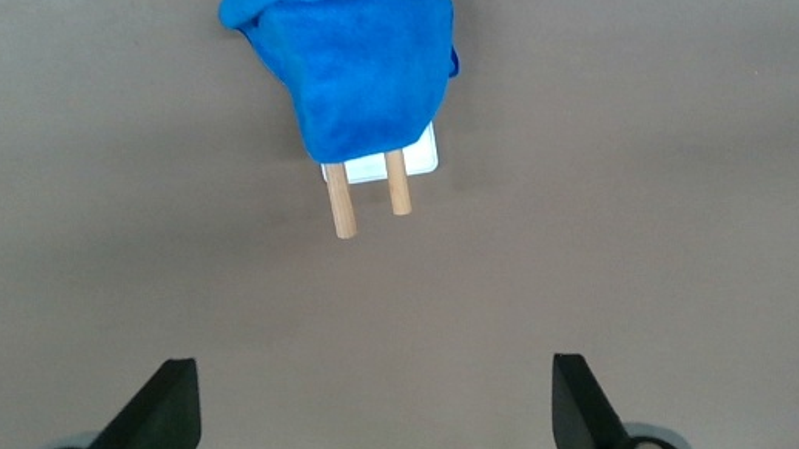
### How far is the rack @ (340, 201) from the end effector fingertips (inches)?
10.6in.

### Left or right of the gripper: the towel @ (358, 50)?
Left.

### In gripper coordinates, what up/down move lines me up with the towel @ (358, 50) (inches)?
4.0in up.

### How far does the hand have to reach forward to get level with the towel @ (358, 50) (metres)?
0.247m.

